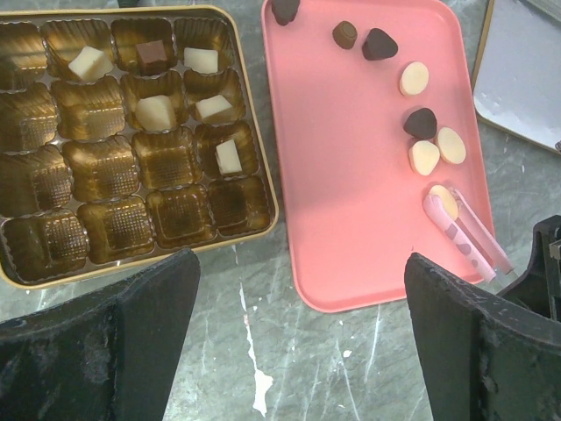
How much distance separates the camera from the spot at (386, 207)? Measure in centimetres. No need to be exact. Tell me briefly.

Maybe 37 centimeters.

Quick one: depth of the pink tray at (339, 175)? Measure in centimetres. No need to be exact. Tell me briefly.

Approximately 36 centimeters.

i need the depth for the gold box at (271, 203)
Measure in centimetres. No need to be exact. Answer in a sentence.

The camera is 29 centimeters from the gold box at (271, 203).

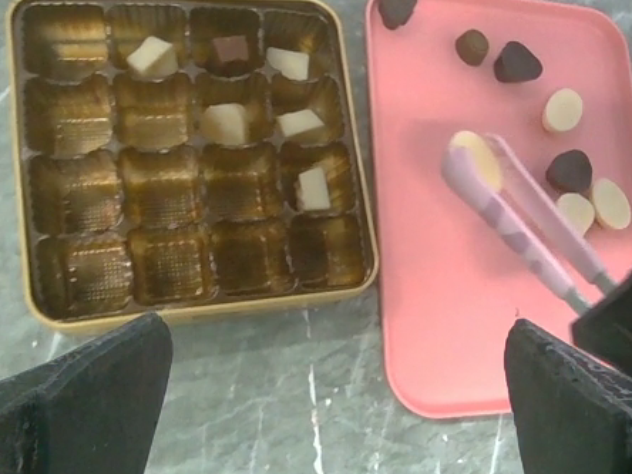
How much distance separates the camera from the gold box at (17, 151)? Measure in centimetres. No need to be exact. Tell me briefly.

Maybe 32 centimeters.

Quick one: depth of the spot at (456, 459)? Measure in centimetres. No need to be exact. Tell me briefly.

Approximately 39 centimeters.

i need the depth for the spot at (299, 335)
Measure in centimetres. No need to be exact. Answer in a sentence.

The camera is 38 centimeters from the spot at (299, 335).

